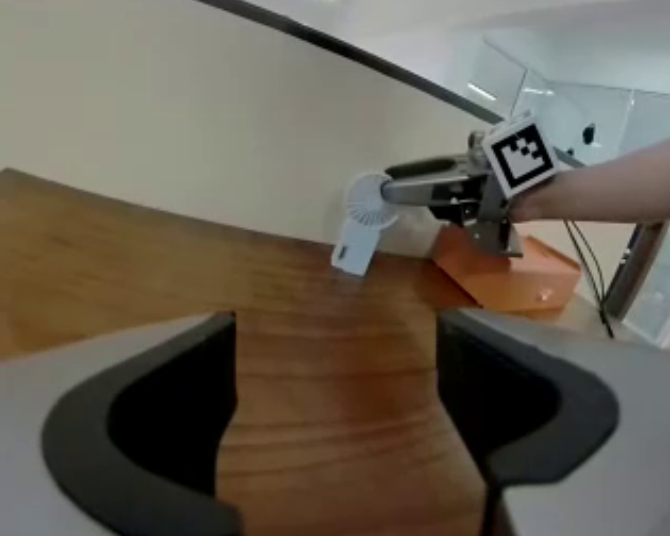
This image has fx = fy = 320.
<question>Judging from the image, how far is the spot at pixel (169, 98) from the fan near (360, 222)?</question>
<answer>27.1 cm.</answer>
<question>Has the spot at pixel (273, 209) got more than 80 cm of space between it and the camera?</question>
<answer>Nope.</answer>
<question>How far away from the viewer does the spot at pixel (169, 98) sit?</question>
<answer>31.0 cm.</answer>
<question>Give the depth of the spot at pixel (356, 341) relative to the camera.</question>
<answer>30.7 cm.</answer>
<question>Is it the case that the fan near (360, 222) lies farther from the camera than the spot at pixel (490, 92)?</question>
<answer>Nope.</answer>
<question>How much distance lies between the spot at pixel (226, 22) and the spot at pixel (639, 79), point to point?</question>
<answer>439.3 cm.</answer>
